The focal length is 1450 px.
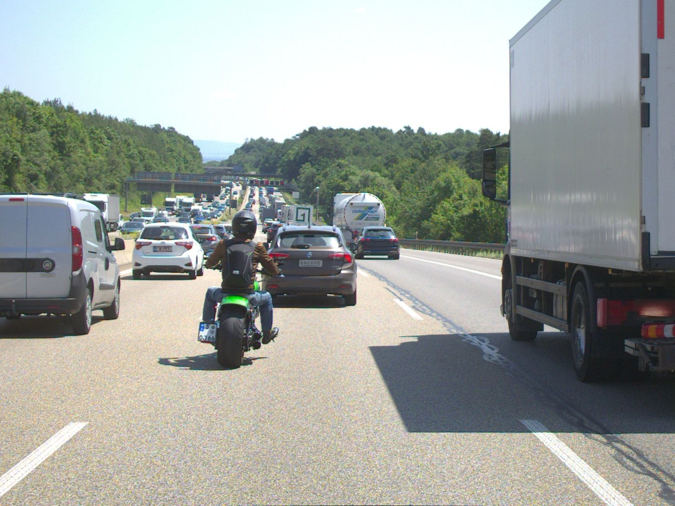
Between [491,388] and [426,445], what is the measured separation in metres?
3.82

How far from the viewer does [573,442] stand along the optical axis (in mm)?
10399

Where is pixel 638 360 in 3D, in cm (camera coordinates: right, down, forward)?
(271, 96, 1300)

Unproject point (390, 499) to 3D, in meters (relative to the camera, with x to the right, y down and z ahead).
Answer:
(0.30, 1.38, 8.16)

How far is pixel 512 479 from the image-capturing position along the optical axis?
28.8 ft

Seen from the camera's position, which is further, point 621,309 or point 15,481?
point 621,309

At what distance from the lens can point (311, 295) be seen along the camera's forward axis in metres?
26.3

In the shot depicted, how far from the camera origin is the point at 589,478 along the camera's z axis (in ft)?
29.0

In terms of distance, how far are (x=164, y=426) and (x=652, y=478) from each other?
3.89 metres

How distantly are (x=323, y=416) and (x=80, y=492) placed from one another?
3.66 metres

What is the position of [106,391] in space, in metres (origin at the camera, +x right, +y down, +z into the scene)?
(-2.11, 1.25, 13.20)

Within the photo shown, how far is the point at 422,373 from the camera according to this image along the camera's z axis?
1509 cm

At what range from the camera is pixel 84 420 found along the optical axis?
11352mm

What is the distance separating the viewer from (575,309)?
606 inches

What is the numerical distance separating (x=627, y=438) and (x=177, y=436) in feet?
10.8

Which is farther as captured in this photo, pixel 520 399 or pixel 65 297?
pixel 65 297

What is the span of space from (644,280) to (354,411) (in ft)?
10.4

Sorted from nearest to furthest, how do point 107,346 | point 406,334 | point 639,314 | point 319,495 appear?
1. point 319,495
2. point 639,314
3. point 107,346
4. point 406,334

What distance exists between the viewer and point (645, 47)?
37.6ft

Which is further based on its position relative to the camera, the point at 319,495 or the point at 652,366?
the point at 652,366

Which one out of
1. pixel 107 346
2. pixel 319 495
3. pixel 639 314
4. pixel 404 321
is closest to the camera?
pixel 319 495

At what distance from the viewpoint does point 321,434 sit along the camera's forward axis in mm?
10624

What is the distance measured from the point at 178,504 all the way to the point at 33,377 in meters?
6.74
